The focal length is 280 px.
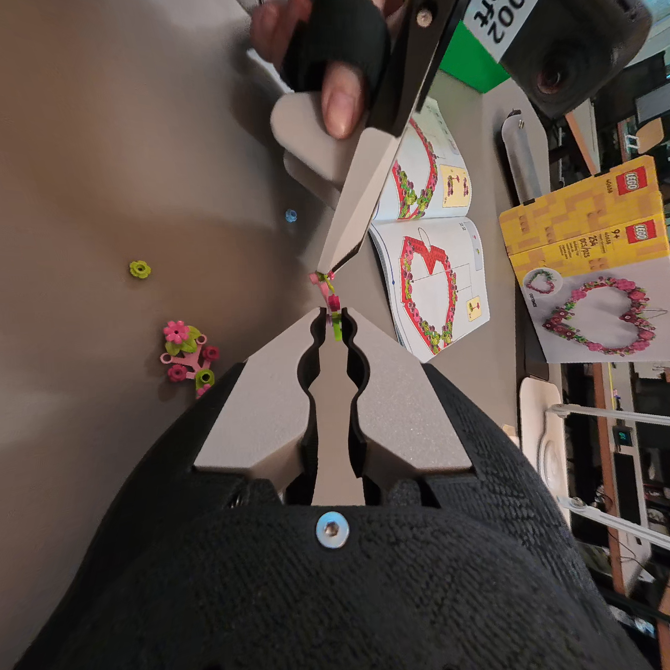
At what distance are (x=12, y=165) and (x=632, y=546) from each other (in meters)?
2.060

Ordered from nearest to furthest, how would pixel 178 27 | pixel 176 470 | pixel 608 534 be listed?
pixel 176 470 < pixel 178 27 < pixel 608 534

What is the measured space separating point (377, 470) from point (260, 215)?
150 millimetres

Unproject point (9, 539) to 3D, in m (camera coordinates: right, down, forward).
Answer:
(-0.109, 0.068, 0.094)

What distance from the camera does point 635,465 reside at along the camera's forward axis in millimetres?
1159

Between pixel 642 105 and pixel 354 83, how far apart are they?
4.053 m

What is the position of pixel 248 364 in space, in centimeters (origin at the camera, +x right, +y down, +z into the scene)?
(-2.9, 1.0, 9.6)

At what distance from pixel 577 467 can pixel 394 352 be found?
1.743 metres

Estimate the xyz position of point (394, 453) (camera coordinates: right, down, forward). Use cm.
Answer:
(1.4, 2.8, 6.7)

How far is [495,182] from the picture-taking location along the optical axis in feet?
1.284

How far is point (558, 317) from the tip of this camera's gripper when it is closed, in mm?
398

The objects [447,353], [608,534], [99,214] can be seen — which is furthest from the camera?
[608,534]

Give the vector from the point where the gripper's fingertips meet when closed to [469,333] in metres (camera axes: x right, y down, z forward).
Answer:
(0.145, 0.011, 0.150)

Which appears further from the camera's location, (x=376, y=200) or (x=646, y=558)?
(x=646, y=558)

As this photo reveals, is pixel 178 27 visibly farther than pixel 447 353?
No

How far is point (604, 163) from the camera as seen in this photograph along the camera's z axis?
3538 millimetres

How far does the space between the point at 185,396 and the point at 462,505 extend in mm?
121

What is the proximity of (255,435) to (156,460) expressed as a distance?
2.3 centimetres

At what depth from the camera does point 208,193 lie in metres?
0.147

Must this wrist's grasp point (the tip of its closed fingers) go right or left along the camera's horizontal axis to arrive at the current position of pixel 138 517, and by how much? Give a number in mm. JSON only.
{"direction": "left", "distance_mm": 39}

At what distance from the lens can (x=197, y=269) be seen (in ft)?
0.457

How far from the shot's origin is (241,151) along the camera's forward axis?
0.161m

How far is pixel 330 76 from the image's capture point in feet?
0.380

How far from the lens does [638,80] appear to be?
261.8 cm

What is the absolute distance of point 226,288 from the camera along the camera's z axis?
14.8cm

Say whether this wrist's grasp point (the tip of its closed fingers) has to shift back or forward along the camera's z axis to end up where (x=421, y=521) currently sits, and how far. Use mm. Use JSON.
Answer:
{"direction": "back", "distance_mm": 102}

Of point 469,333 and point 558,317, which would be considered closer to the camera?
point 469,333
